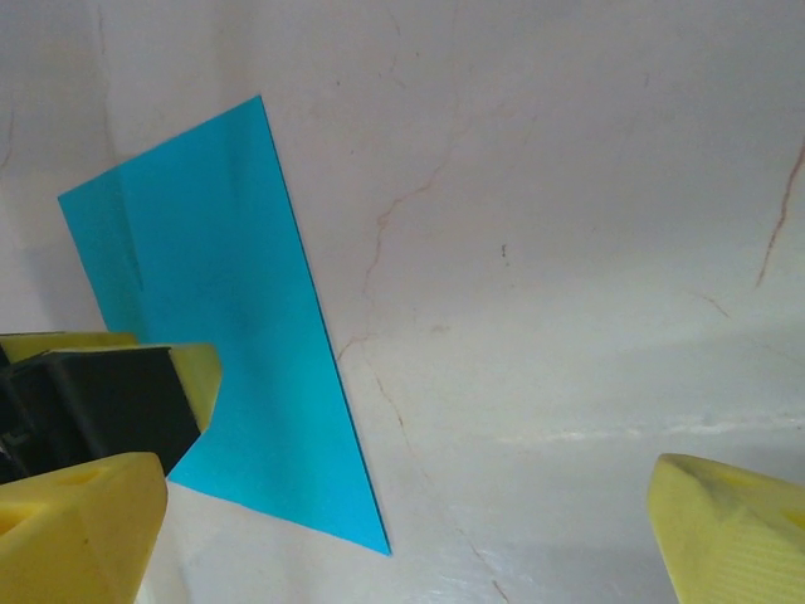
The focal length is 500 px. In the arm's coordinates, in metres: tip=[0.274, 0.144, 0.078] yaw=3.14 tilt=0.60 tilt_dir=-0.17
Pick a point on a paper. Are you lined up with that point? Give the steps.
Paper: pixel (185, 233)
Going straight down, the gripper lands at: (533, 348)
Error right in the image ≈ -0.166 m
Error up in the image ≈ 0.012 m
Image right, in the arm's axes = (cos(yaw), sin(yaw)) = (cos(3.14), sin(3.14)) = (-1.000, 0.002)
Image up, in the arm's axes = (-sin(yaw), cos(yaw)) = (-0.002, -1.000)
Move = error right × image right + error up × image up = -0.166 × (-1.000, 0.002) + 0.012 × (-0.002, -1.000) = (0.166, -0.012) m
Goal = tip + move = (0.274, 0.144) + (0.166, -0.012) = (0.440, 0.132) m
Length of the move = √(0.166² + (-0.012)²) = 0.166 m
Lined up (within 0.02 m)? 0.166 ≥ 0.02, so no
